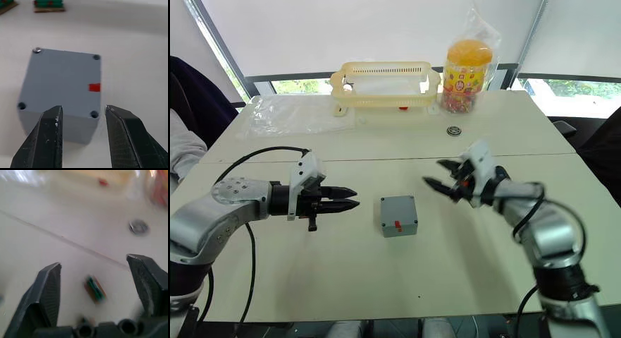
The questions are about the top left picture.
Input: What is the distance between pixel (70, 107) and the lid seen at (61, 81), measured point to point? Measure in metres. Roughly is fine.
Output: Roughly 0.03 m
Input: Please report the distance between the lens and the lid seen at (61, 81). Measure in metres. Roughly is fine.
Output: Roughly 0.19 m
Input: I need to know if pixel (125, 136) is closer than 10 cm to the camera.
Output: Yes
